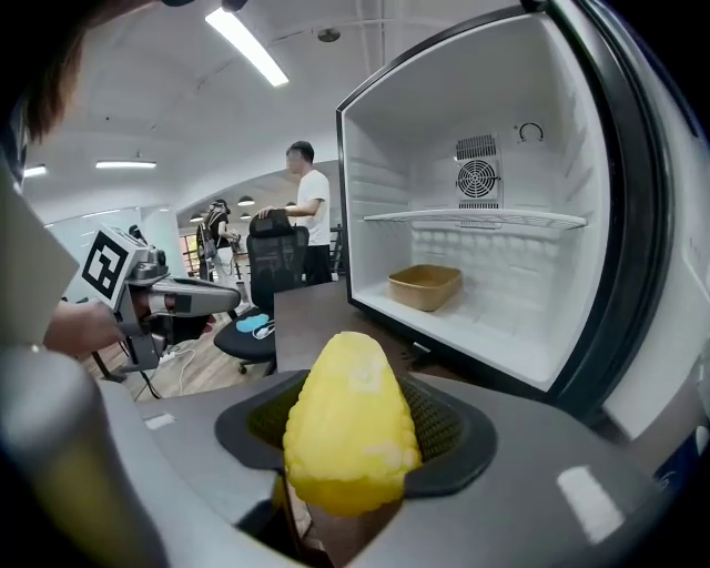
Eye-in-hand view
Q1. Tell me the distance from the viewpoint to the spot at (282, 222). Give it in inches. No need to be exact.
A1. About 40 in.

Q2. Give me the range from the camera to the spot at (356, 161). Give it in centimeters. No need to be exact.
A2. About 30 cm.

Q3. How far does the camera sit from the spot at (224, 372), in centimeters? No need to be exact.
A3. About 109 cm.

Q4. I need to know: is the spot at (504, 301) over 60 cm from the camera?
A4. Nope.

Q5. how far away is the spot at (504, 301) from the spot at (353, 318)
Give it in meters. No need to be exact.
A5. About 0.34 m.

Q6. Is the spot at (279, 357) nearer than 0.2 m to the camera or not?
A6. Nope.

